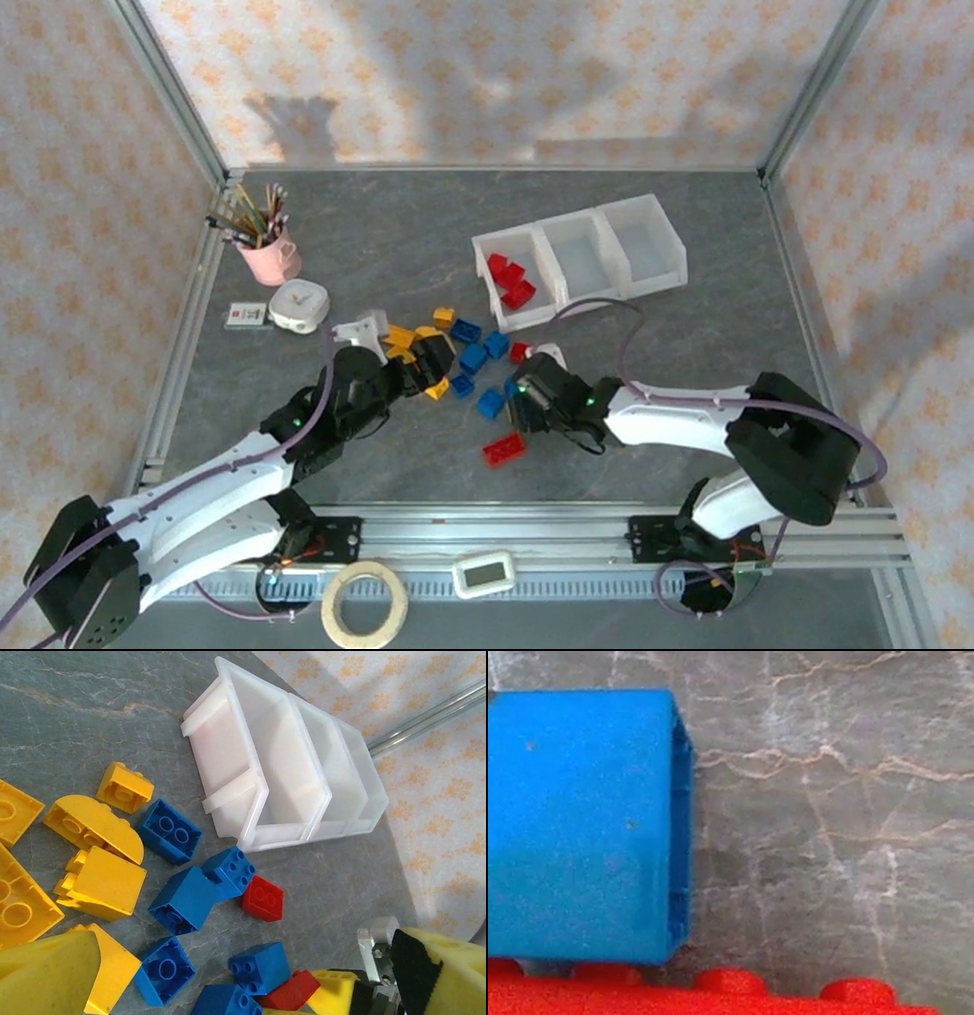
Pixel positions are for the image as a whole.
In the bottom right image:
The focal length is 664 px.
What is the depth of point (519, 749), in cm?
7.8
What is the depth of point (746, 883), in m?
0.104
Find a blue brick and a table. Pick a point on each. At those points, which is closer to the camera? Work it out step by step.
Blue brick: at (514, 824), depth ≈ 7.7 cm
Table: at (929, 790), depth ≈ 10.2 cm
Compare the depths: 7.7 < 10.2
Closer: blue brick
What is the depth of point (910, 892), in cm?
10.1
